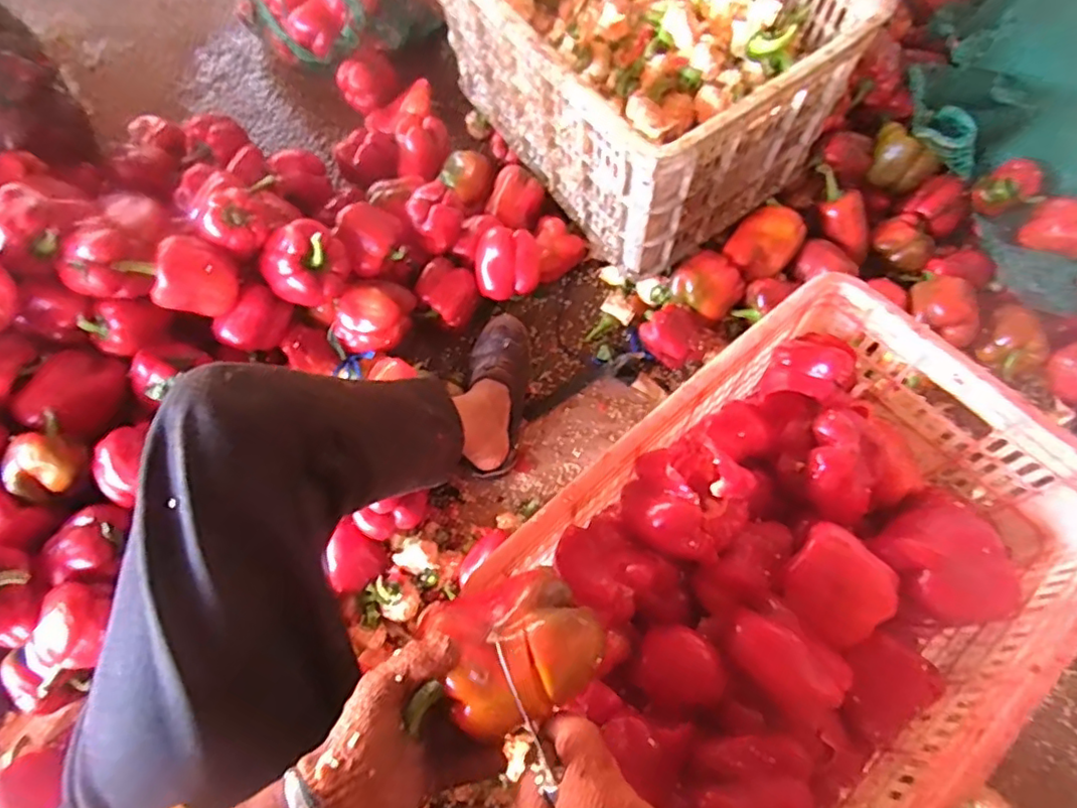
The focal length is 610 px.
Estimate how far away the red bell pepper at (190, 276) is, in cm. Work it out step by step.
Endpoints: (151, 288), (239, 288)
True span ≈ 10.8 cm
Span in pixels = 239 - 151 = 88 px
Depth = focal length · true span / span in pixels = 610 · 10.8 / 88 = 74.9 cm
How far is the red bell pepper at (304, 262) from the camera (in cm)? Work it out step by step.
Endpoints: (258, 262), (350, 262)
True span ≈ 11.9 cm
Span in pixels = 350 - 258 = 92 px
Depth = focal length · true span / span in pixels = 610 · 11.9 / 92 = 78.9 cm
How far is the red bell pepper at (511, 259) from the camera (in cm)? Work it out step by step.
Endpoints: (499, 225), (499, 301)
True span ≈ 11.4 cm
Span in pixels = 301 - 225 = 76 px
Depth = focal length · true span / span in pixels = 610 · 11.4 / 76 = 91.5 cm
